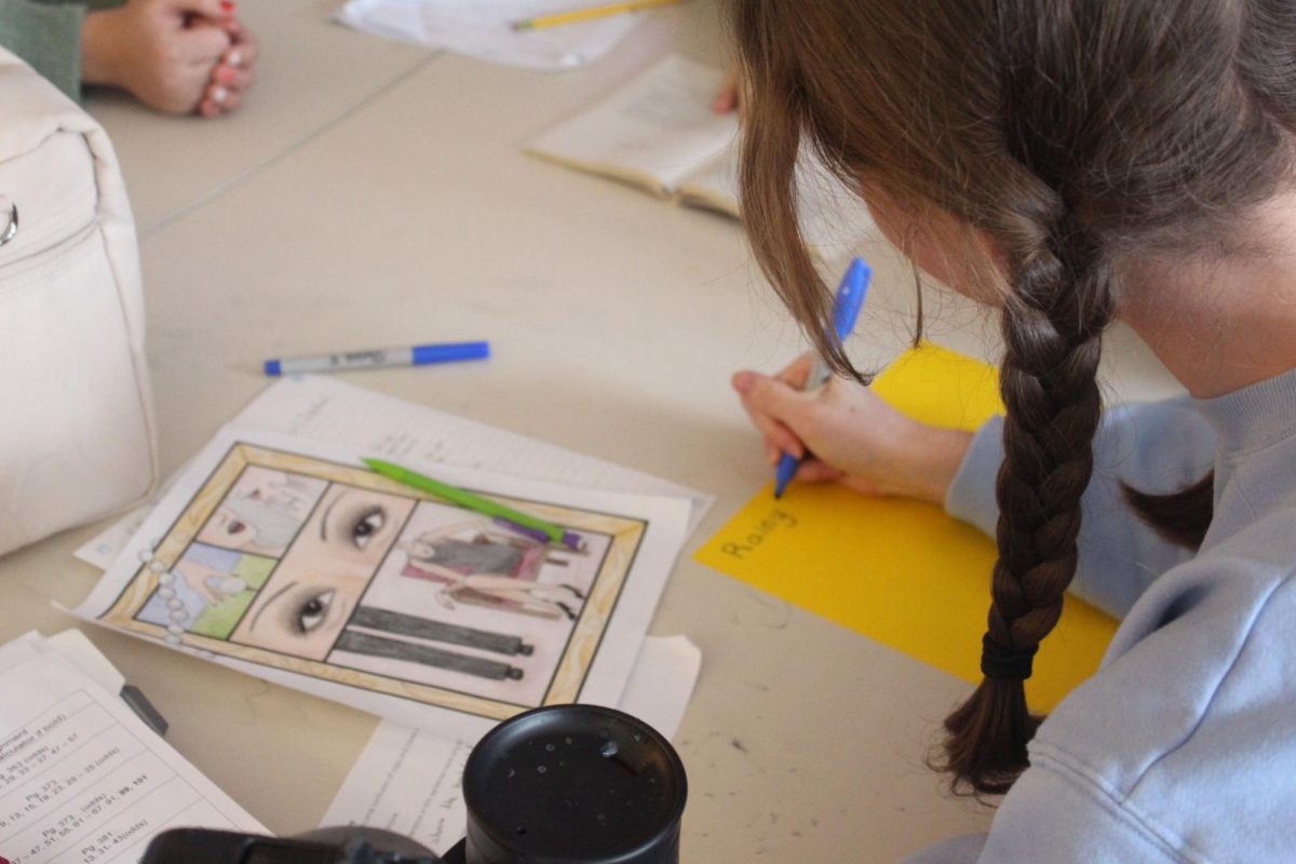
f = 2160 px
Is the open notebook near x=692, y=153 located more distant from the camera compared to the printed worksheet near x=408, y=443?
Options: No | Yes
Yes
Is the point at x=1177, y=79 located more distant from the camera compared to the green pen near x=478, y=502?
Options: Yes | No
No
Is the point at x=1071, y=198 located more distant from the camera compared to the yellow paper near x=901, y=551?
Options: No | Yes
No
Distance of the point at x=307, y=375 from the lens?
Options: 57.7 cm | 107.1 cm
107.1 cm
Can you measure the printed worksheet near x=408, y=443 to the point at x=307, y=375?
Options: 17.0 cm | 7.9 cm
7.9 cm
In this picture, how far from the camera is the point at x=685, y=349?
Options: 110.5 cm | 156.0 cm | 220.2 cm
110.5 cm
